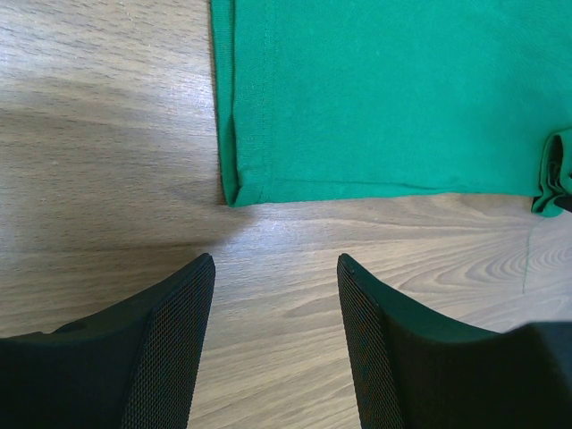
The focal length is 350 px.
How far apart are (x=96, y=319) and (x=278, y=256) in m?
0.11

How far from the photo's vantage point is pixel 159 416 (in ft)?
0.29

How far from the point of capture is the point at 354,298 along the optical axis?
111mm

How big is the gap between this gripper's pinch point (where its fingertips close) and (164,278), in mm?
50

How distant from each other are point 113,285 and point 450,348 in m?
0.13

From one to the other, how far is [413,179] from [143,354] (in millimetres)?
197

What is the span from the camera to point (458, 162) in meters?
0.25

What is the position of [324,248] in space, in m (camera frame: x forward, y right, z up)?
(0.203, 0.021, -0.016)

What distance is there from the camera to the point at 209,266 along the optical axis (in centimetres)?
14.2

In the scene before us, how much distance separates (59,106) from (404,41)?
174mm

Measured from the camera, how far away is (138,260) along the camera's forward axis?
5.68 inches

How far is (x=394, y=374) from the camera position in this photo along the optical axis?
0.230 ft

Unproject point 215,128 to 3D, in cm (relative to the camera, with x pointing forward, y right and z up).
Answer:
(14.9, -3.1, 3.9)

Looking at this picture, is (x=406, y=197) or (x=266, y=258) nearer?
(x=266, y=258)

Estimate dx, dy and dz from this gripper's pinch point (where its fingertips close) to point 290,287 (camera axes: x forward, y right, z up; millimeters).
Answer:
(47, 7, -22)

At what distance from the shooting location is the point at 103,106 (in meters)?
0.12

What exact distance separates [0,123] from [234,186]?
0.276 feet

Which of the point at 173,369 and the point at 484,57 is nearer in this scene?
the point at 173,369

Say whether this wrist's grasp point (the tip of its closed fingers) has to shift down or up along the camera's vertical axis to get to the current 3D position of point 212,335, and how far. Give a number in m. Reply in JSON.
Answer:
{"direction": "down", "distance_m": 0.042}

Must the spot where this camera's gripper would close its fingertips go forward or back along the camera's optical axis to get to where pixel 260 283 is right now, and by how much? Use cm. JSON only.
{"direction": "forward", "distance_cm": 3.4}

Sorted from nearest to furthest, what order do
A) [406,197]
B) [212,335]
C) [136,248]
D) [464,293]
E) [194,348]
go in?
1. [194,348]
2. [136,248]
3. [212,335]
4. [406,197]
5. [464,293]

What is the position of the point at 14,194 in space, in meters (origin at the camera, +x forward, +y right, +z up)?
(0.115, -0.091, 0.008)

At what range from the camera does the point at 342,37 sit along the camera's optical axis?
171 mm

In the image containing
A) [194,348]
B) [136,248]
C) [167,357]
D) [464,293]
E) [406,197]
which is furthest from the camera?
[464,293]

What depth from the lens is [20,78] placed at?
0.11 m

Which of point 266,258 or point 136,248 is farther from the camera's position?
point 266,258

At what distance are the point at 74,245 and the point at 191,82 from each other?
77 millimetres
